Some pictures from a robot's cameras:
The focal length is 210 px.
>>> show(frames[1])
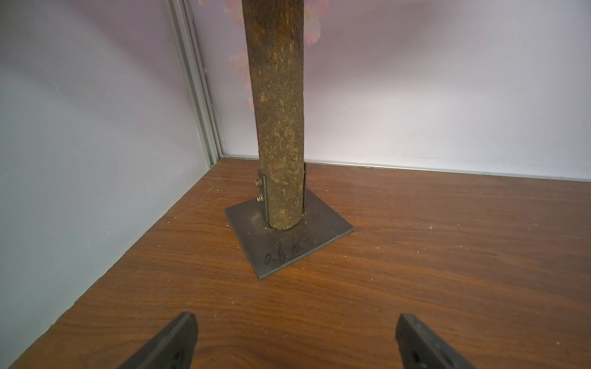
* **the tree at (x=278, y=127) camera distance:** 8 inches.
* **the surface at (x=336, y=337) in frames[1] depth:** 7 inches.
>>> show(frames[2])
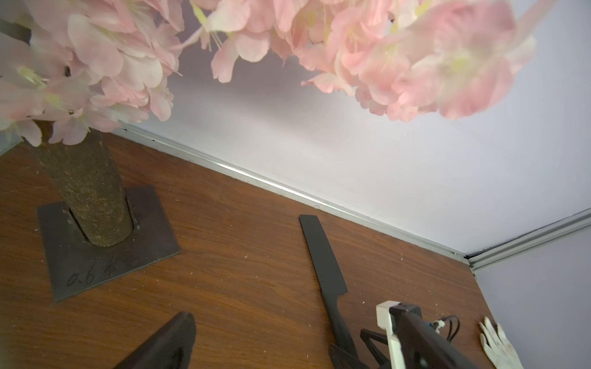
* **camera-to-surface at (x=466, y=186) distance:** 18 inches.
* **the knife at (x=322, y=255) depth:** 17 inches.
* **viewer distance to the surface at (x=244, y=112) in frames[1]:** 18 inches.
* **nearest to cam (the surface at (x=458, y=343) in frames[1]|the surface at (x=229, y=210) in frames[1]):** The surface at (x=458, y=343) in frames[1].
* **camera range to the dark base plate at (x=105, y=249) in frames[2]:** 12 inches.
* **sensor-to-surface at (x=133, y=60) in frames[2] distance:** 5 inches.
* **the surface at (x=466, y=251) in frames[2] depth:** 25 inches.
